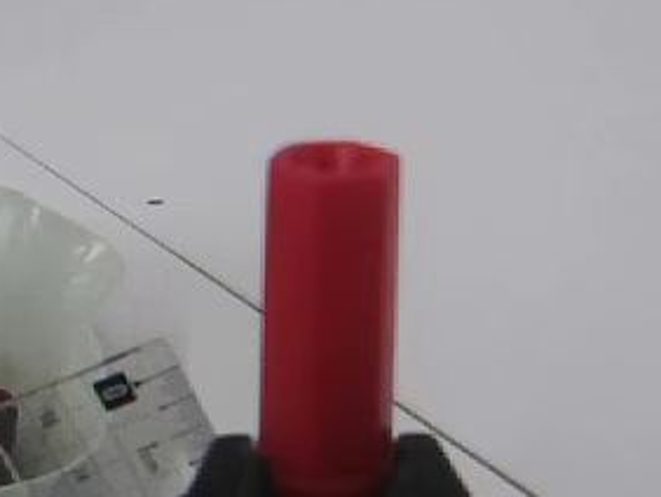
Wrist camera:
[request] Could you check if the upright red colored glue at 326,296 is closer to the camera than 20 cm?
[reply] Yep.
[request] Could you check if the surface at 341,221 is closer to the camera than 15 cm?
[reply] Yep.
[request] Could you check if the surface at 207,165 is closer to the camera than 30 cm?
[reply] Nope.
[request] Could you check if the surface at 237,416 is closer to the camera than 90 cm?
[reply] Yep.
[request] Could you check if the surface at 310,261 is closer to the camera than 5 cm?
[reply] Nope.
